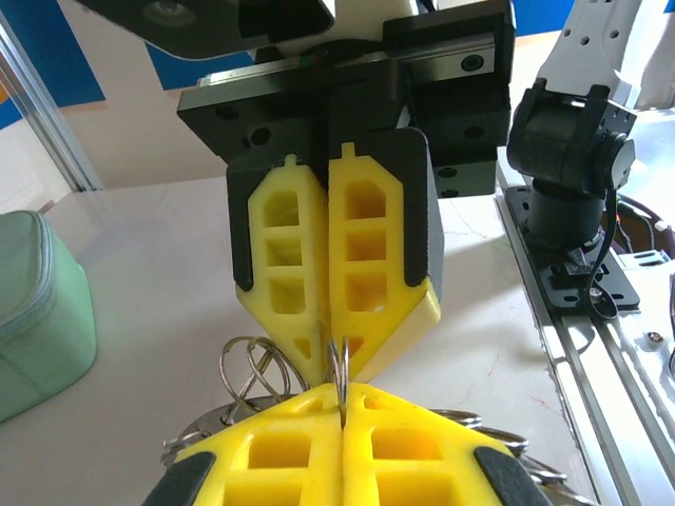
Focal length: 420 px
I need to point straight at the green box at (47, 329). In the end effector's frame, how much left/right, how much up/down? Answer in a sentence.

It's 24.7 cm to the left and 13.6 cm down in the gripper's frame.

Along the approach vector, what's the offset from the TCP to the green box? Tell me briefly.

Approx. 21.2 cm.

